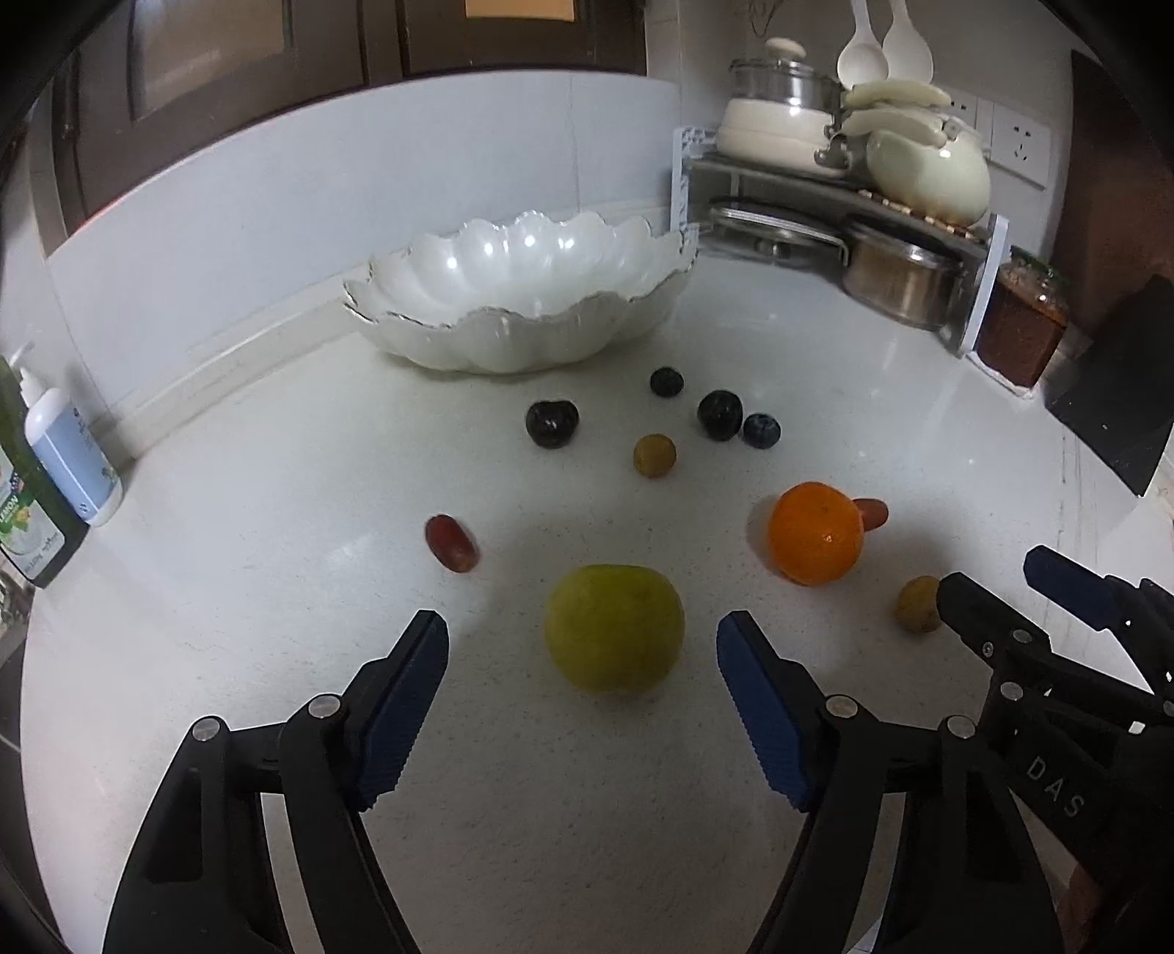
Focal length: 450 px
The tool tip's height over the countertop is 5 cm.
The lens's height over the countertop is 17 cm.
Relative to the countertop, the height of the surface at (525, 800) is 0 cm.
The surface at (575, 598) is 4 cm above the countertop.
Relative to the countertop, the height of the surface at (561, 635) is 4 cm.
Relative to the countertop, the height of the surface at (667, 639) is 3 cm.
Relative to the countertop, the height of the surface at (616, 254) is 4 cm.
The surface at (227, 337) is 5 cm above the countertop.
